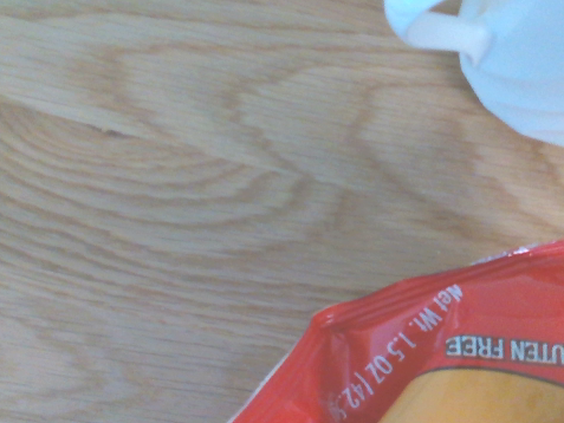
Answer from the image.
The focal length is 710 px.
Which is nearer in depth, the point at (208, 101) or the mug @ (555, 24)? Looks like the mug @ (555, 24).
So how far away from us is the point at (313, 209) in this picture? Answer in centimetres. Maybe 20.0 cm.
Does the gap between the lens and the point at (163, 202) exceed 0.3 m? no
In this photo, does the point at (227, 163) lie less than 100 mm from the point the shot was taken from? no
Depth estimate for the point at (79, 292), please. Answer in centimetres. It's roughly 19.1 cm from the lens.
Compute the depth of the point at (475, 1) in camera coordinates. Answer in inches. Roughly 6.7 in.
